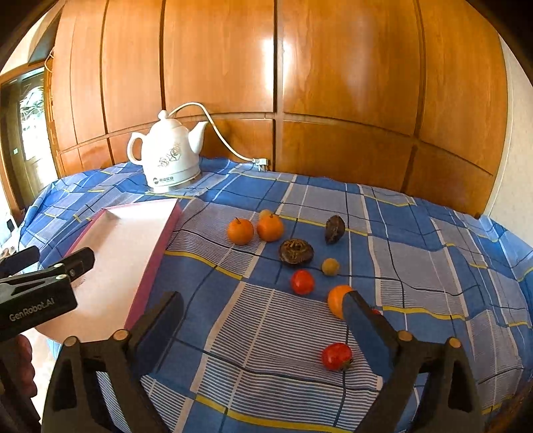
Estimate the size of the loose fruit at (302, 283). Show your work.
Real size ≈ 3.0 cm
Edge pixels: (302, 269), (302, 295)
Size in pixels = 295 − 269 = 26 px
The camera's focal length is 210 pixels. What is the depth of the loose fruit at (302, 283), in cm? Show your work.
Depth = focal length × real size / size in pixels = 210 × 3.0 / 26 = 24.2 cm
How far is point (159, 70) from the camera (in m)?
0.448
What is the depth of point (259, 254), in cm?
28.6
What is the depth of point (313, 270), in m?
0.262
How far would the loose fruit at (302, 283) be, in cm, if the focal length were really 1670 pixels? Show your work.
Depth = focal length × real size / size in pixels = 1670 × 3.0 / 26 = 192.7 cm
